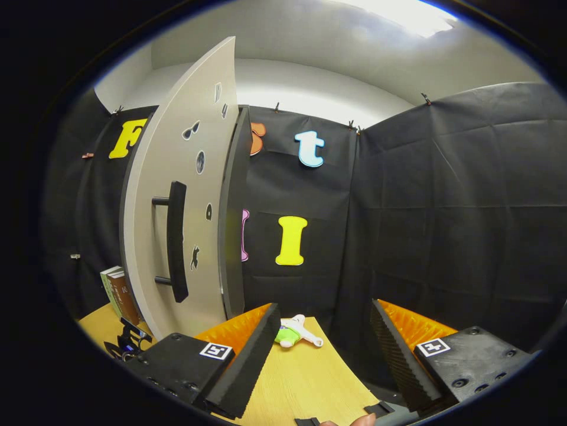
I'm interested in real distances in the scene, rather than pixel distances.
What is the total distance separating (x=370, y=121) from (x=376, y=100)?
0.34 meters

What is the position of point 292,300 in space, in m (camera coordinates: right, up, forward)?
(0.033, -0.586, 1.018)

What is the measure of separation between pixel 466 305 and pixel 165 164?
0.89 meters

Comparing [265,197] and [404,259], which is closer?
[404,259]

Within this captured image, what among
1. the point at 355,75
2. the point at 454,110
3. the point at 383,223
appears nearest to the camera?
the point at 454,110

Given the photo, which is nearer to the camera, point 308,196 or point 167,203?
point 167,203

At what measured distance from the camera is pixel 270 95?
1.03 m

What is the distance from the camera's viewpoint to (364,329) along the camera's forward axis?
2.734 ft

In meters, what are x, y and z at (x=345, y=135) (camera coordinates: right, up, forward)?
(0.403, 0.609, 1.149)

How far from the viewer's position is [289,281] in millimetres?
1016

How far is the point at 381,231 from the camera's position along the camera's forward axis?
86.6cm

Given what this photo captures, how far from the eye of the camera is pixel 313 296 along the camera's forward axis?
3.482ft

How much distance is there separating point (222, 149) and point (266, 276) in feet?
2.59

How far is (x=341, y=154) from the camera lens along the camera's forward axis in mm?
1132

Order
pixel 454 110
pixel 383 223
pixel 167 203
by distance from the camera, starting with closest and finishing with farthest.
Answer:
pixel 167 203, pixel 454 110, pixel 383 223

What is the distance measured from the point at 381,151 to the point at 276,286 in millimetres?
1054

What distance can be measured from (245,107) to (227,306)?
2.125 ft

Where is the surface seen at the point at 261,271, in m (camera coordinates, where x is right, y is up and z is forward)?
(-0.125, -0.353, 0.968)

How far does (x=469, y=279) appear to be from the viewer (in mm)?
372

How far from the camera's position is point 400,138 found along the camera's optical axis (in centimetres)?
77.1

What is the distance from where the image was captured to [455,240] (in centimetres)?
46.6

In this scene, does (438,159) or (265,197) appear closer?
(438,159)

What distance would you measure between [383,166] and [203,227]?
94.3cm
